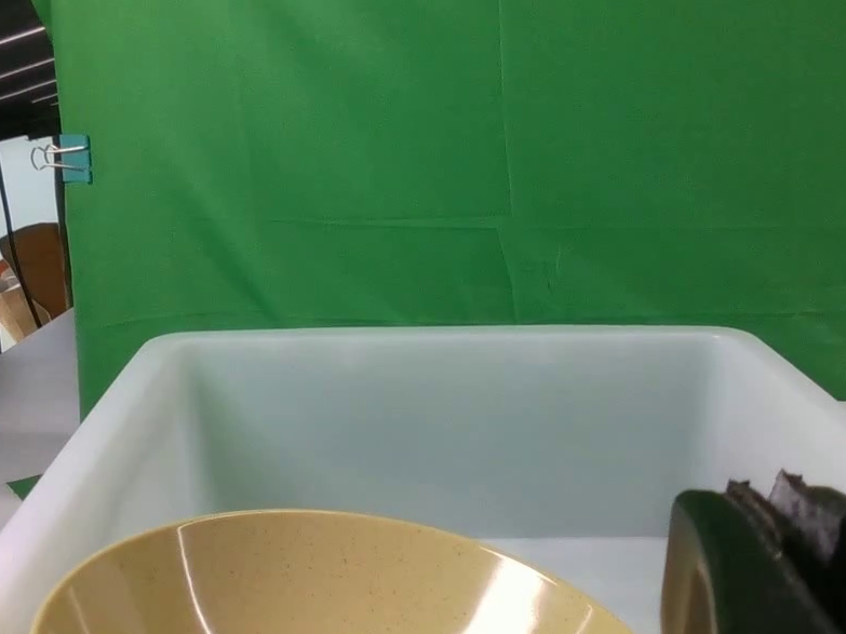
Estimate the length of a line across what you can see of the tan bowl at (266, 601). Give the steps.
Actual size ≈ 21.2 cm
Edges: (47, 600), (590, 600)
Size in pixels = 590 - 47 = 543 px
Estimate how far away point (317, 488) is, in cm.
68.2
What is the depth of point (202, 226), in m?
0.70
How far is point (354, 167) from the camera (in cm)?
67.3
